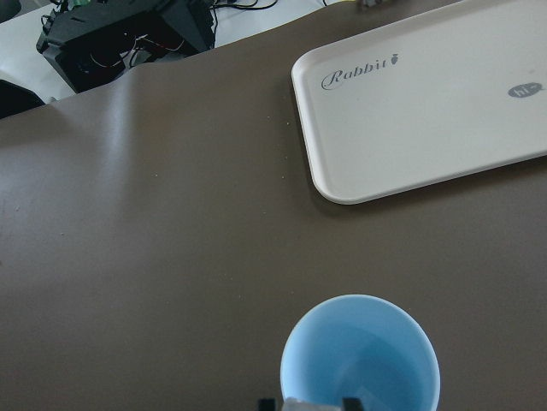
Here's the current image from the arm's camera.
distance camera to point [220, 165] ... 42 cm
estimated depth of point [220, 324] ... 32 cm
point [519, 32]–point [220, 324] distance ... 40 cm
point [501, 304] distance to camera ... 27 cm
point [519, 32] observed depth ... 40 cm
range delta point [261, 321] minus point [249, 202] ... -7 cm
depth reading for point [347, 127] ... 39 cm
